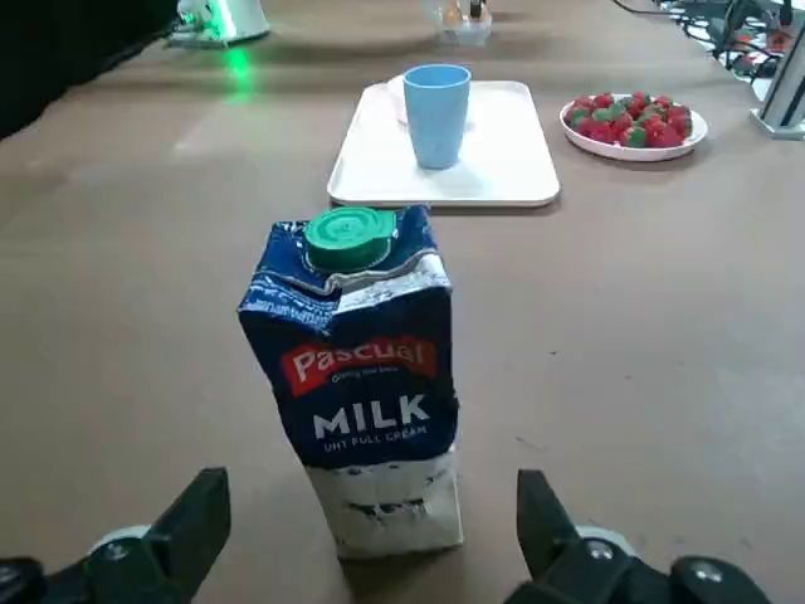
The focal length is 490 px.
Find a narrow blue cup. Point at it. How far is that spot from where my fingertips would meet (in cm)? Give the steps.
Where the fingertips would meet: at (377, 474), depth ≈ 15.6 cm
Narrow blue cup: at (437, 88), depth ≈ 52.9 cm
Forward = object depth − fingertip depth = 52.9 − 15.6 = 37.3 cm
Right of the fingertips ≈ 4.4 cm
Down from the fingertips ≈ -28.9 cm
Total distance = √(forward² + right² + down²) = √(37.3² + 4.4² + (-28.9)²) = 47.4 cm
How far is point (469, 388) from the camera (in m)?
0.364
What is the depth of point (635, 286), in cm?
43.7
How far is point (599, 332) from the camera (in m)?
0.398
